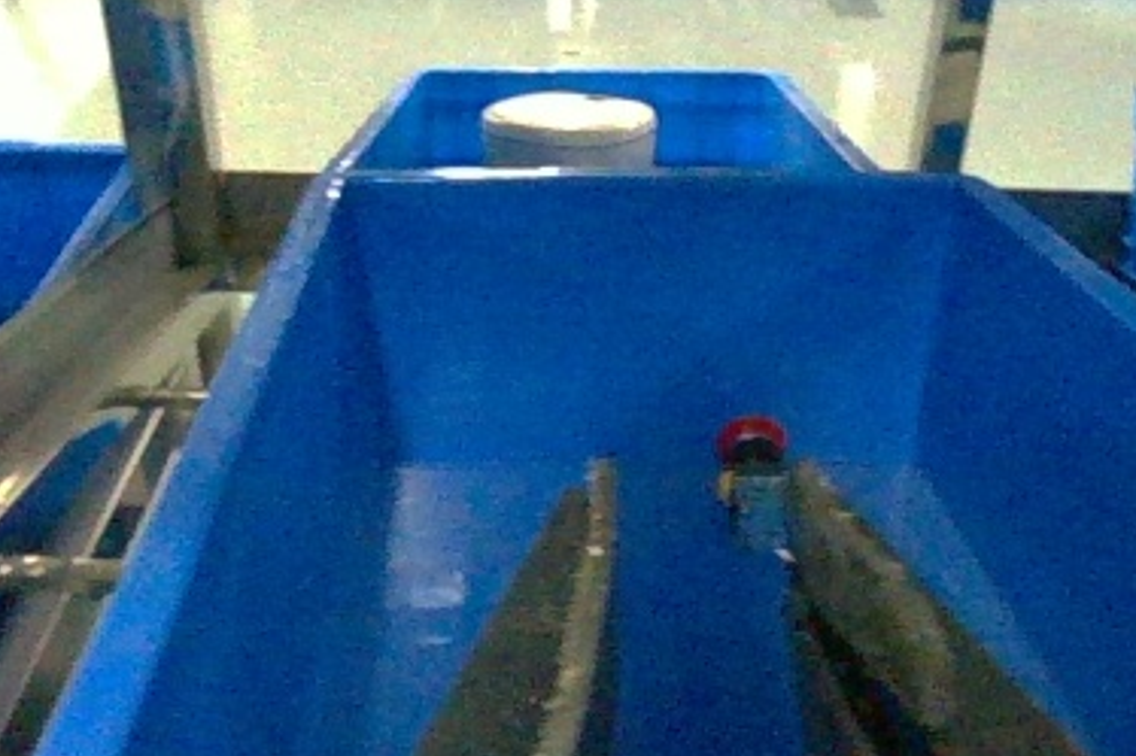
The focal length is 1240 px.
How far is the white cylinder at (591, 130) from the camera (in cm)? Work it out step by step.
Real size ≈ 13.5 cm
Opposite edges: (484, 127), (654, 132)
Size in pixels = √((654 − 484)² + (132 − 127)²) = 170 px
Distance from the camera = focal length × real size / size in pixels = 1240 × 13.5 / 170 = 98.5 cm
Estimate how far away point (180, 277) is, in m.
1.060
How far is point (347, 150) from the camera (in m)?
0.769
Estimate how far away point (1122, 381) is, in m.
0.479
